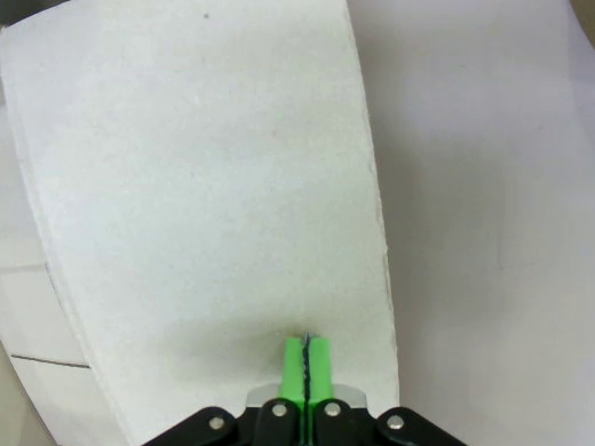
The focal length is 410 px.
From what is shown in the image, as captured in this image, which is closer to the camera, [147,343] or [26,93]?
[26,93]

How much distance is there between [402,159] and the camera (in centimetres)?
19.8

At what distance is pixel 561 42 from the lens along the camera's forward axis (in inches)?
6.35

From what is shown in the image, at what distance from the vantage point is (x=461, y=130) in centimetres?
18.7

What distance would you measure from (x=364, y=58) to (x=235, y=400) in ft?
0.54

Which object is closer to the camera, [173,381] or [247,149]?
[247,149]

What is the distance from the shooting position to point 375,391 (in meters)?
0.14

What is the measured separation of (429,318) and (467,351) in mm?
34

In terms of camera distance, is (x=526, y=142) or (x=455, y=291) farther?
(x=455, y=291)

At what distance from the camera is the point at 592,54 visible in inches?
6.22

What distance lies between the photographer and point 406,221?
0.680 ft

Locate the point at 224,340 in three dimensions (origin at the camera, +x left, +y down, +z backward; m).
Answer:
(0.025, 0.040, -0.134)

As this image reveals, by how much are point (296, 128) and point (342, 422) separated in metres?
0.08

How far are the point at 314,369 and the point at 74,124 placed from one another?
0.351ft

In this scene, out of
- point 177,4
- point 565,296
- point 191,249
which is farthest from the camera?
point 565,296

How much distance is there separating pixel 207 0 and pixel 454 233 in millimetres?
163

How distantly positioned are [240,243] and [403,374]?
16.4 cm

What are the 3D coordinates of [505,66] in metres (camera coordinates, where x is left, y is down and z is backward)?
(-0.102, -0.078, -0.173)

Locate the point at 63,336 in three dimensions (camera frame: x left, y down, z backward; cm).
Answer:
(19.3, 9.2, -28.9)

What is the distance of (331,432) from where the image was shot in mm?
89

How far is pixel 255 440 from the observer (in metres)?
0.09

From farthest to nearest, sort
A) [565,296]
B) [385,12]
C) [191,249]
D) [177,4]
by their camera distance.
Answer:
[565,296], [385,12], [191,249], [177,4]

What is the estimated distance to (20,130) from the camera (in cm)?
11.5
